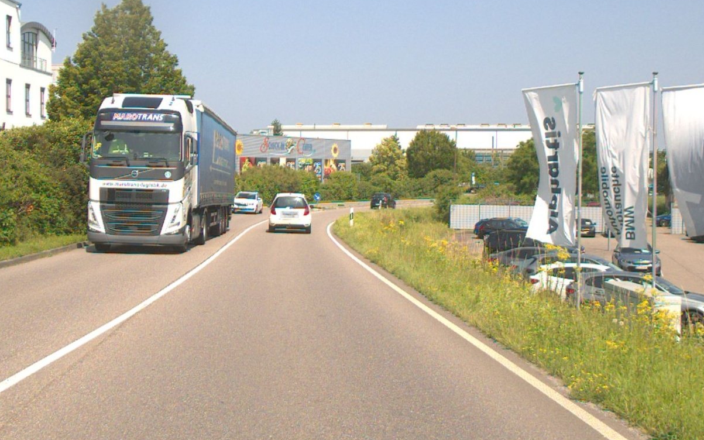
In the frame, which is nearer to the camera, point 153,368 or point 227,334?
point 153,368

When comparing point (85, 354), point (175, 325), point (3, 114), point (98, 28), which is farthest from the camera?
point (3, 114)

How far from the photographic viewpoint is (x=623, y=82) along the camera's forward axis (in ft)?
72.7

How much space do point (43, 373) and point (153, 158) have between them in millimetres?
16148

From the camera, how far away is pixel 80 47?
46.3 meters

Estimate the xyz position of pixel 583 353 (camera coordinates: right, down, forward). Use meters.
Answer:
(2.00, 1.10, 8.40)

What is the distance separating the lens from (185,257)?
22.2 m

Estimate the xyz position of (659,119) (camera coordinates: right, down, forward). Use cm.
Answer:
(687, -217, 2170)

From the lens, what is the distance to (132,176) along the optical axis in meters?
23.5

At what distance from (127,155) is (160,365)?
674 inches

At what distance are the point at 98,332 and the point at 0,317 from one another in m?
2.09

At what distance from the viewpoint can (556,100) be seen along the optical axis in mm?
22192

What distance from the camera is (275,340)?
32.7 ft

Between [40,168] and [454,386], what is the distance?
2214 centimetres

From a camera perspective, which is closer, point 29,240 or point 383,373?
point 383,373

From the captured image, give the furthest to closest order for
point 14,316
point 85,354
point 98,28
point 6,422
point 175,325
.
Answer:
point 98,28, point 14,316, point 175,325, point 85,354, point 6,422

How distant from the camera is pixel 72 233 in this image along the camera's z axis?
93.9ft

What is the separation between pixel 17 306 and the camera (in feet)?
42.1

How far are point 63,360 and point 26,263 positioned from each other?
40.7 feet

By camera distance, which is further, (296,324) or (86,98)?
(86,98)

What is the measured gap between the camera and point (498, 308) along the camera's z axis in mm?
11138

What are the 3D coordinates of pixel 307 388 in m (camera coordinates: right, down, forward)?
(-0.36, 1.27, 7.50)

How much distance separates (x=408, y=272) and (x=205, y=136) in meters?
11.3
